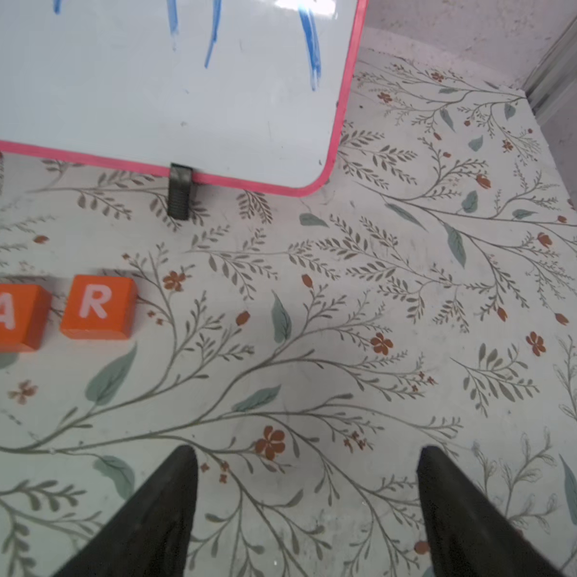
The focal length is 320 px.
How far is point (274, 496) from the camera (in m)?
0.166
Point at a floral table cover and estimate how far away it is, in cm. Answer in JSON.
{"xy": [381, 317], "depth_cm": 22.4}
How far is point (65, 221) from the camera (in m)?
0.202
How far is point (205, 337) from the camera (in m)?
0.191
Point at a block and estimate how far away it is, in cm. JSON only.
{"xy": [2, 323], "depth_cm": 15.7}
